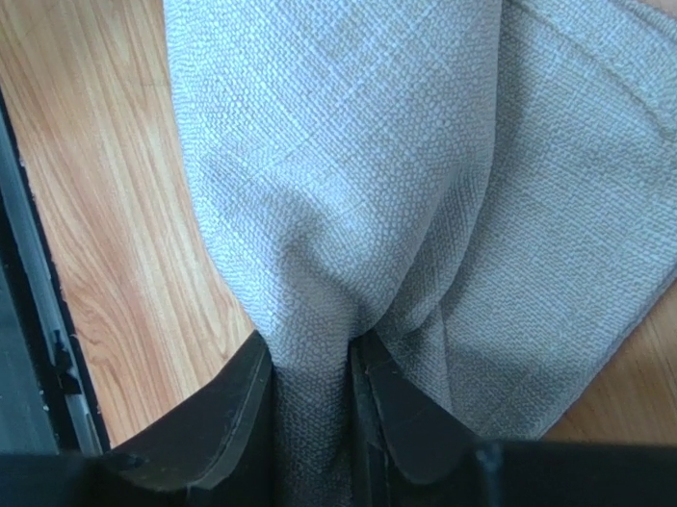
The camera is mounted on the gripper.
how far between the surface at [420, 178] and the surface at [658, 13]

5.0 centimetres

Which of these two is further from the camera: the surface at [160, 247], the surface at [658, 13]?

The surface at [160, 247]

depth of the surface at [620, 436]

12.6 centimetres

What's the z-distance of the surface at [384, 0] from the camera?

10.9 centimetres

